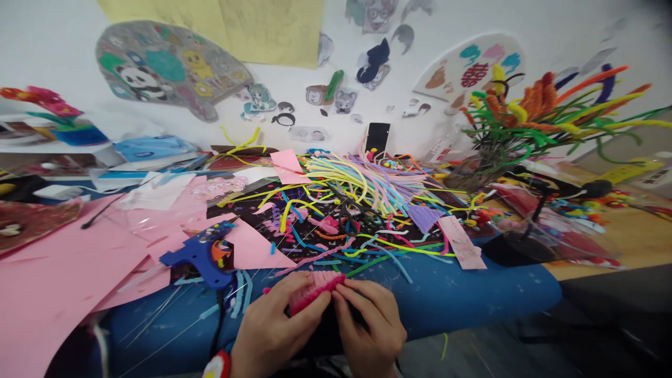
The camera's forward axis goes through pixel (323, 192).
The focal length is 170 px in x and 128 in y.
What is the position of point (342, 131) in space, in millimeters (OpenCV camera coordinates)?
(67, -282, 576)

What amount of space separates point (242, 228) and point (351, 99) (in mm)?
540

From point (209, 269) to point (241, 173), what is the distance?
303mm

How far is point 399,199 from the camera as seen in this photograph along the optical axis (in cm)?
37.8

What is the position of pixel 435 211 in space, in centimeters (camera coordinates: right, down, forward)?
(25.1, 5.5, 37.1)

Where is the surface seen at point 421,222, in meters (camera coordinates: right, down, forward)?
(0.212, 0.084, 0.358)

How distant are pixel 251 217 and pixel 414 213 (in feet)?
1.16

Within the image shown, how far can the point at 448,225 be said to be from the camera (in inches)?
13.67

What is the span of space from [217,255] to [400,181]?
0.45 m

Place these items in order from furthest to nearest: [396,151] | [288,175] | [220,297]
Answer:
[396,151]
[288,175]
[220,297]

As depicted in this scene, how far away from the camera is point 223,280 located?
0.733 feet

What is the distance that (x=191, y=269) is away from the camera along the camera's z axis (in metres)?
0.24

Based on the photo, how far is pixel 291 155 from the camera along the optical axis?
0.51m

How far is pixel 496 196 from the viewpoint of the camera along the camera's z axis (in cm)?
54.5

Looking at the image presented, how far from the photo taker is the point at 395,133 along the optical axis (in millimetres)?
615

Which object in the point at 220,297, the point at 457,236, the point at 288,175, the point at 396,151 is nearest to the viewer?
the point at 220,297

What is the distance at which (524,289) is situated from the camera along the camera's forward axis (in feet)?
0.95

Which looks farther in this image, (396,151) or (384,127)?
(396,151)

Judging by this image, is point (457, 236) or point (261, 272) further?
point (457, 236)

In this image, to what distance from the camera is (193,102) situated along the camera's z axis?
1.451ft

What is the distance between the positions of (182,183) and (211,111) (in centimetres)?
28.6

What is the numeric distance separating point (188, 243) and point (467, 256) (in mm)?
468

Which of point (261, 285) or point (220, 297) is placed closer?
point (220, 297)
